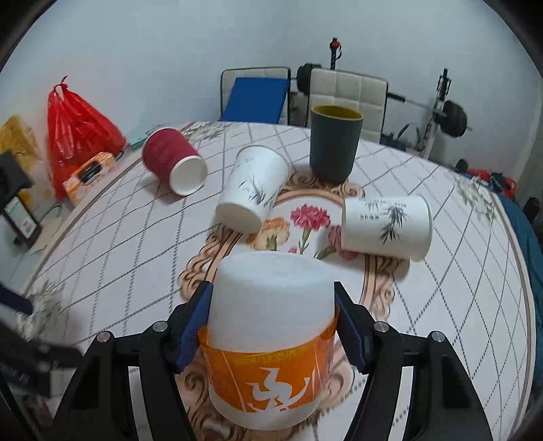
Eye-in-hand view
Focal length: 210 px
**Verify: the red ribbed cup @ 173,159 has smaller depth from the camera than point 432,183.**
Yep.

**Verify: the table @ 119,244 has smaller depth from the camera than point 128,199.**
Yep.

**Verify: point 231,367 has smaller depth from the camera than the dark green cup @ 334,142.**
Yep.

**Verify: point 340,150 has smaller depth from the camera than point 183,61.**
Yep.

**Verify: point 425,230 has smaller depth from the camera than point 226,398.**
Nope.

